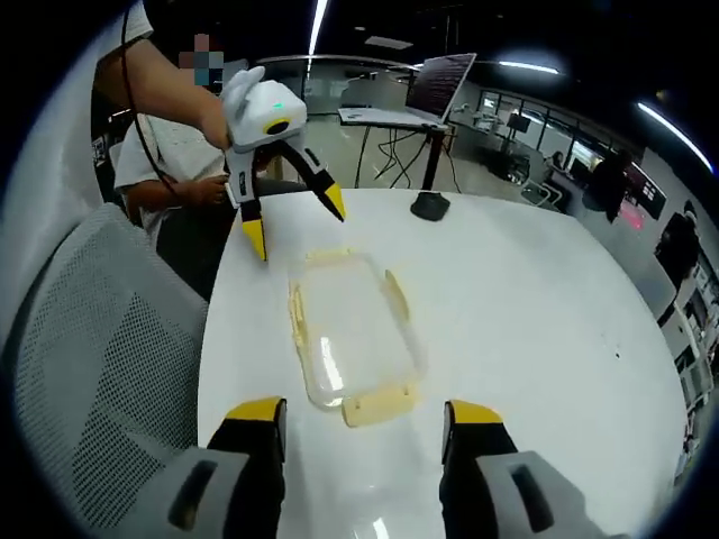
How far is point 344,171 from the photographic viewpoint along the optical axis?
2.042 m

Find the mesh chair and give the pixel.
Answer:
(94, 371)

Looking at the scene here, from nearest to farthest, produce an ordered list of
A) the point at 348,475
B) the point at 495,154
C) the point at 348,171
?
the point at 348,475
the point at 348,171
the point at 495,154

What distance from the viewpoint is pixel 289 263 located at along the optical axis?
0.287 metres

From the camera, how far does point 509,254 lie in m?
0.361

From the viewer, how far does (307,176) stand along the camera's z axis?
0.256 metres

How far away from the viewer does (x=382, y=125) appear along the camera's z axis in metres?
0.457

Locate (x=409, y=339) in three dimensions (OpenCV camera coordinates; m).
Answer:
(0.047, 0.053, 0.228)

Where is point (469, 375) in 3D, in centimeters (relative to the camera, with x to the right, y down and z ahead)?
(10.5, 8.8, 20.4)

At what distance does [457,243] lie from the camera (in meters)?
0.359

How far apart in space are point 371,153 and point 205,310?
8.987ft

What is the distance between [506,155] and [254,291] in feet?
14.174

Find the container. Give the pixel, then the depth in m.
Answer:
(352,337), 0.224 m

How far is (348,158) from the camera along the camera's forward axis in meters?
2.297

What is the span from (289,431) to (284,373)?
0.175ft

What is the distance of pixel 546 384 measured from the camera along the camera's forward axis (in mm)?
194

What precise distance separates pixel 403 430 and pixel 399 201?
39.5 cm

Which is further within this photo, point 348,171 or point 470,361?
point 348,171

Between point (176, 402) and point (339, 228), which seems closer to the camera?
point (176, 402)
